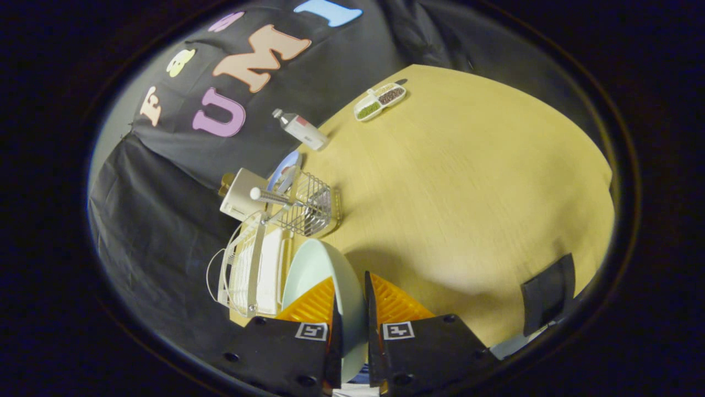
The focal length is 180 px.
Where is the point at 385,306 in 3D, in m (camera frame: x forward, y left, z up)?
(0.092, -0.017, -0.070)

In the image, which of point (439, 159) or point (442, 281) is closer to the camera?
point (442, 281)

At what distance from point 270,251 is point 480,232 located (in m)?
0.44

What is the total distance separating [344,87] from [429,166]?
63.7cm

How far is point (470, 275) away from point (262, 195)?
22.5 centimetres

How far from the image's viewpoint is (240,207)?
0.56 meters

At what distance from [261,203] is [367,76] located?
704mm

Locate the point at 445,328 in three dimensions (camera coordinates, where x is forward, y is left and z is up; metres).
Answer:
(0.056, -0.041, -0.065)

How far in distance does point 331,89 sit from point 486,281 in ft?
2.71

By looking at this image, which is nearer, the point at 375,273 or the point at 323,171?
the point at 375,273

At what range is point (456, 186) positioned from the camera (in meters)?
0.18

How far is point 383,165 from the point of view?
28.5cm

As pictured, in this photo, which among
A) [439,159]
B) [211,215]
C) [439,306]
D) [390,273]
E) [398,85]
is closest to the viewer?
[439,306]

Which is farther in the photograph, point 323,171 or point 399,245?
point 323,171

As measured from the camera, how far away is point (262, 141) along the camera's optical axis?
0.78 meters

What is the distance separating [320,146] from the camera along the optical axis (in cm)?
47.8

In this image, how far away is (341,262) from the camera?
131 mm

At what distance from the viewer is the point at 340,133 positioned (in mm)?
470

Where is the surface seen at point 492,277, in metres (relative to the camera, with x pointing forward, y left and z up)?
(0.115, -0.122, -0.075)

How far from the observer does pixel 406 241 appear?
197 millimetres

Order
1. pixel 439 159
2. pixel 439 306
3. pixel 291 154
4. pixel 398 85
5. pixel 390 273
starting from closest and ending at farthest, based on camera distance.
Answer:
pixel 439 306 → pixel 390 273 → pixel 439 159 → pixel 398 85 → pixel 291 154

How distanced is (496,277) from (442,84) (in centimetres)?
43.5

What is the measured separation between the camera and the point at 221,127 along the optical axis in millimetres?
636
